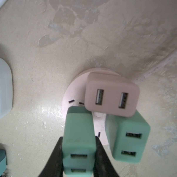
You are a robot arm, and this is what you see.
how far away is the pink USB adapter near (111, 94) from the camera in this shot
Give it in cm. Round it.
8 cm.
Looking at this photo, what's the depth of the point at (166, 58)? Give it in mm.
137 mm.
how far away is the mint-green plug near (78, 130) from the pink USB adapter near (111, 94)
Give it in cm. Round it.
4 cm.
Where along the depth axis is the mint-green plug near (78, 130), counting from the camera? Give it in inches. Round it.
3 in.
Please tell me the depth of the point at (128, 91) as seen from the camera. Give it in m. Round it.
0.08 m.
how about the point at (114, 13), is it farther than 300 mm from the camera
No.
